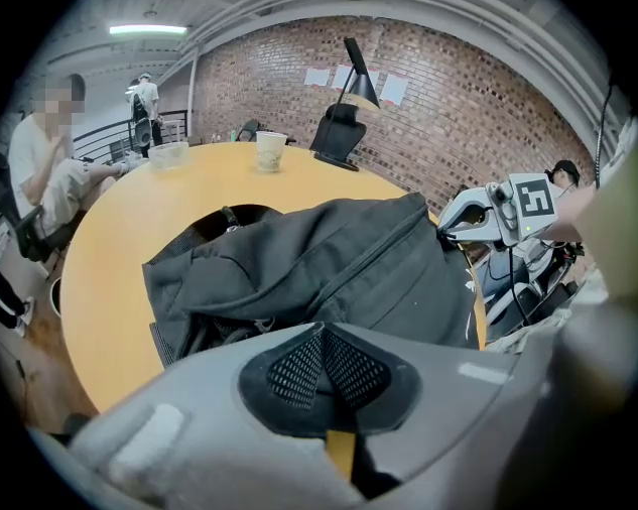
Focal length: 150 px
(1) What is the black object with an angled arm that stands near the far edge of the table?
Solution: It is a desk lamp.
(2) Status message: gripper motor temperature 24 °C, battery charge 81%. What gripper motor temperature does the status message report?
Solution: 24 °C
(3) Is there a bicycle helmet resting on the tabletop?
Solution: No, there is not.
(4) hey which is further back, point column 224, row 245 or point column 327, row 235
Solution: point column 327, row 235
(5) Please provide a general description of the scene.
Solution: The photo shows an indoor space with a brick wall, where a rounded yellow table holds a dark fabric item, a cup, a clear container and a black lamp. A gripper is at the right edge of the table, close to the dark fabric. Several people are visible in the background, including one seated on the left.
